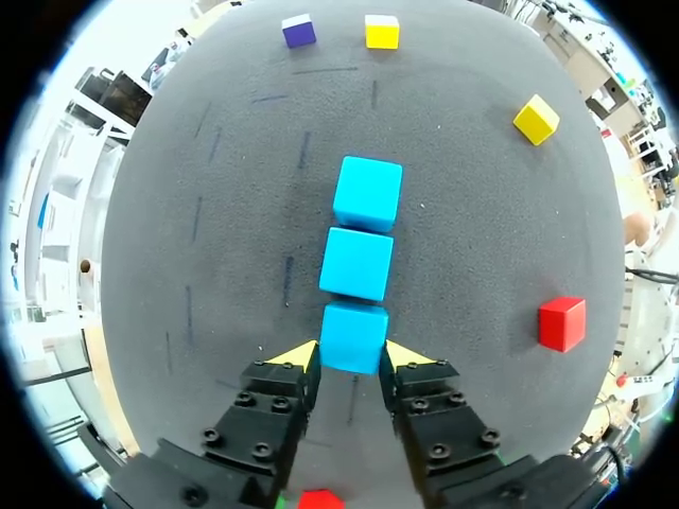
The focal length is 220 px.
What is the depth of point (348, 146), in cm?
13.6
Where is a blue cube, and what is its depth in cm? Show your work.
Pixel: (368, 185)
Endpoints: (336, 189), (398, 199)
Apparent span = sqrt((398 - 336)^2 + (199 - 189)^2) = 63 px
Physical span: about 3.0 cm
Distance = focal length * physical span / apparent span = 220 * 3.0 / 63 = 10.5 cm
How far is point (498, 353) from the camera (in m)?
0.118
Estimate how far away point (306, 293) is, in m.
0.131
